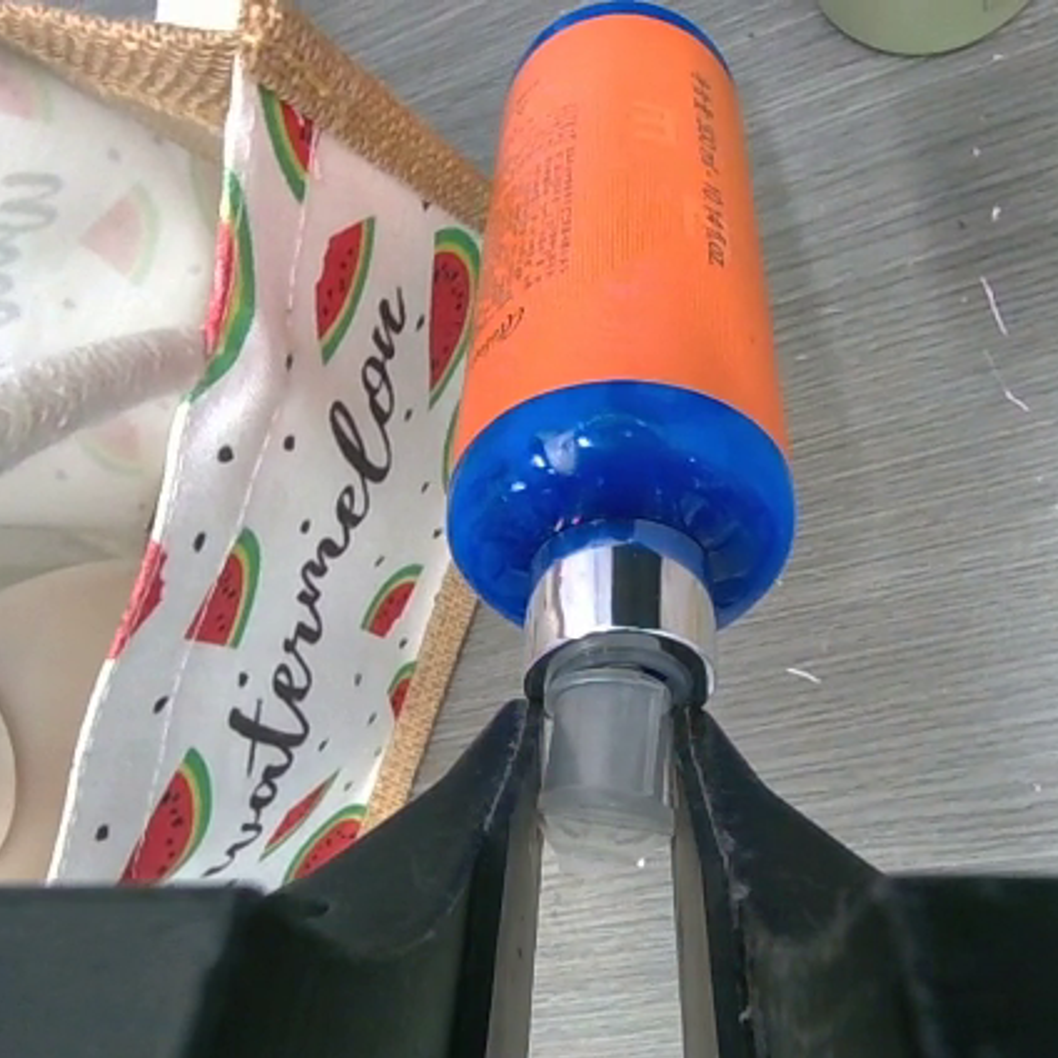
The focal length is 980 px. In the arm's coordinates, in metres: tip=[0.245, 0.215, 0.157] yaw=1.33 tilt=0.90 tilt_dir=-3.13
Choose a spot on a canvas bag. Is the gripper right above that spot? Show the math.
Canvas bag: pixel (275, 674)
Where the gripper would land: (606, 727)
Gap right in the image ≈ -0.098 m
Gap up in the image ≈ 0.003 m
Image right, in the arm's axes = (cos(yaw), sin(yaw)) = (cos(1.33), sin(1.33)) = (0.238, 0.971)
Image up, in the arm's axes = (-sin(yaw), cos(yaw)) = (-0.971, 0.238)
Move = gap right * image right + gap up * image up = -0.098 * (0.238, 0.971) + 0.003 * (-0.971, 0.238) = (-0.026, -0.094) m
Target = tip + move = (0.245, 0.215) + (-0.026, -0.094) = (0.219, 0.121) m
Length of the move = sqrt((-0.026)^2 + (-0.094)^2) = 0.098 m
Lined up (within 0.02 m)? 0.098 >= 0.02, so no
